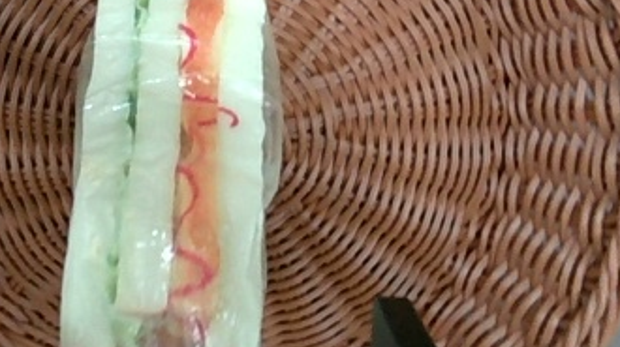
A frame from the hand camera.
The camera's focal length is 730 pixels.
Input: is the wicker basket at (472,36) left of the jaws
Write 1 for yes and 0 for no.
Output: 0
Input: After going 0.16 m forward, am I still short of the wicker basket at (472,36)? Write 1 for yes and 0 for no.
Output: 0
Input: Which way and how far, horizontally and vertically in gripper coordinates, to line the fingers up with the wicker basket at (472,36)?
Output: 0.108 m right / 0.048 m up
